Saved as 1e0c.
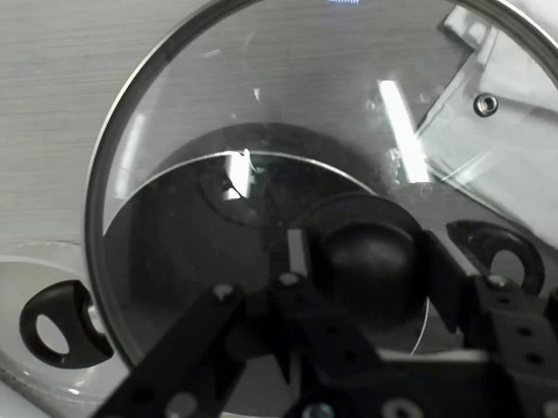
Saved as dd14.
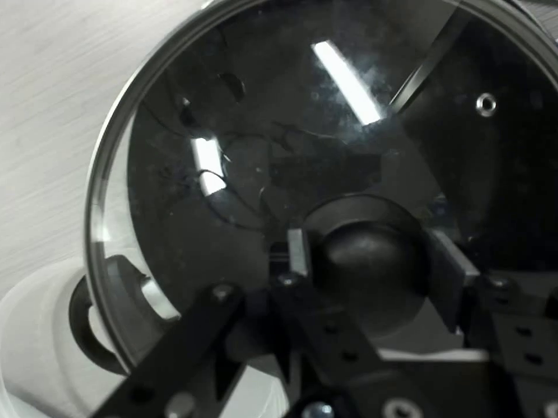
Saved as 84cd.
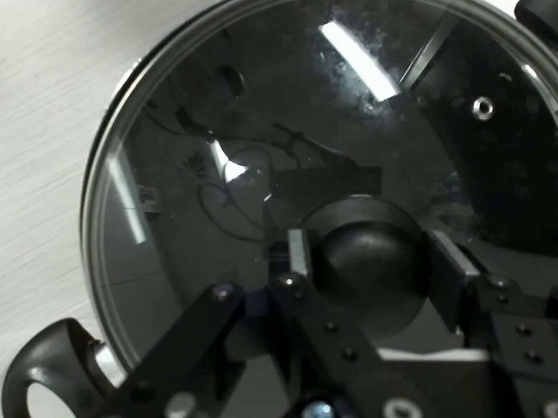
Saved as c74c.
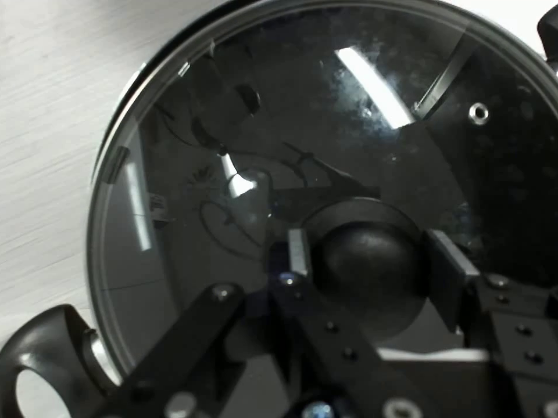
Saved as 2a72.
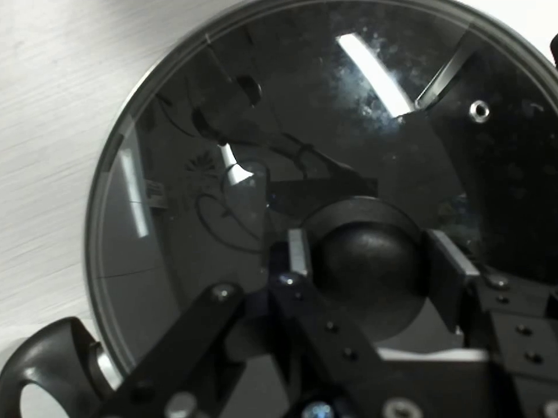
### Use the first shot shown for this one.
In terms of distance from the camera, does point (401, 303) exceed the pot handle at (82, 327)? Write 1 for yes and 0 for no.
0

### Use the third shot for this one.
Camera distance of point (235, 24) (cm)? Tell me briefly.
19.5 centimetres or so.

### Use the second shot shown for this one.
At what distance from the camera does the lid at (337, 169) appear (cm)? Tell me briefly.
The camera is 19.7 centimetres from the lid at (337, 169).

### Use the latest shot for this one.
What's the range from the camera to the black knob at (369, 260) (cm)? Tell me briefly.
It's about 15.7 centimetres away.

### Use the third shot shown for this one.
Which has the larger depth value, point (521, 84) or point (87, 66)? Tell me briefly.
My answer is point (87, 66).

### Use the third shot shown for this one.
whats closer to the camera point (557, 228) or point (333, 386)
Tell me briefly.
Point (333, 386).

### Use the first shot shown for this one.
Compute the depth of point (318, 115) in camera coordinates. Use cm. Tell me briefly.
35.2 centimetres.

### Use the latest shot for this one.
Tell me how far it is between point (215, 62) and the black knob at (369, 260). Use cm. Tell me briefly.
Close to 11.6 centimetres.

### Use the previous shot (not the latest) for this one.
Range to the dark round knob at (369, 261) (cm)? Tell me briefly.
I'd estimate 15.3 centimetres.

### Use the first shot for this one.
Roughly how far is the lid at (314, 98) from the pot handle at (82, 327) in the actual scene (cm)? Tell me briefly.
Around 26.0 centimetres, point to point.

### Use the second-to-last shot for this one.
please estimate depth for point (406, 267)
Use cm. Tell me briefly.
15.3 centimetres from the camera.

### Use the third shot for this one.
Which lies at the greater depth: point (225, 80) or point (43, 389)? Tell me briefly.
Point (43, 389) is more distant.

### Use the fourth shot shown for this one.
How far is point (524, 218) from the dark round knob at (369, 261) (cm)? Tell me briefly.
My estimate is 9.3 centimetres.

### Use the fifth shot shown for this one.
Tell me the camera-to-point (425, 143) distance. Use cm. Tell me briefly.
Around 19.8 centimetres.

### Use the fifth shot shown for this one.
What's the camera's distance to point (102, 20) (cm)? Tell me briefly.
Maybe 29.5 centimetres.

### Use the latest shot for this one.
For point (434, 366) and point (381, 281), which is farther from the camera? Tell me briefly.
The more distant is point (381, 281).

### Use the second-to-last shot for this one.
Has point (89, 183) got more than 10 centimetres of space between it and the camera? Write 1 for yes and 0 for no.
1

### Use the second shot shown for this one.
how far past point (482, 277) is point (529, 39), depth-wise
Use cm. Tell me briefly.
Around 5.7 centimetres deeper.

